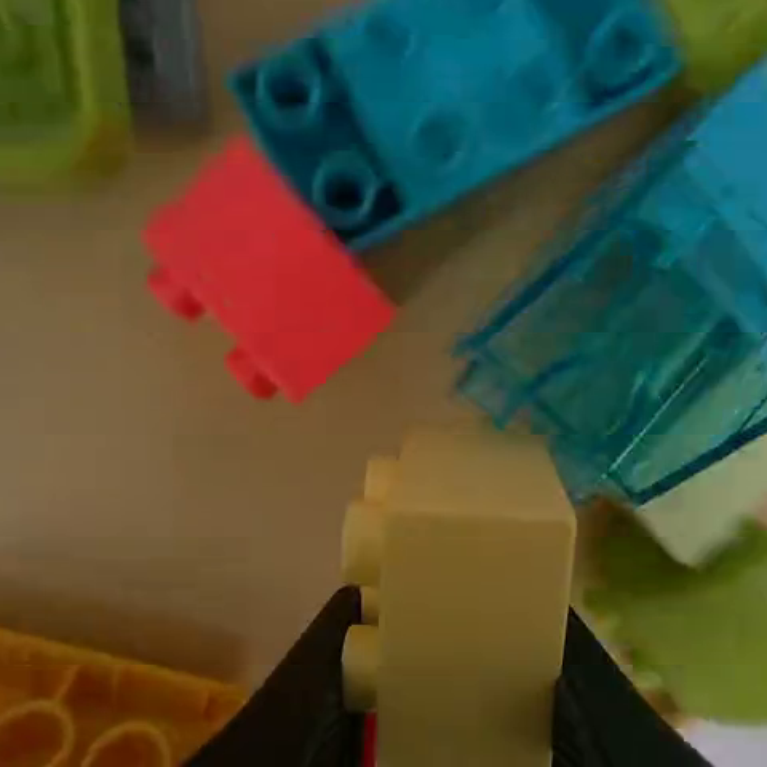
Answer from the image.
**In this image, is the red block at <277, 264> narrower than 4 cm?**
yes

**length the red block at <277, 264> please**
2.8 cm

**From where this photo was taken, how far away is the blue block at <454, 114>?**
8.5 cm

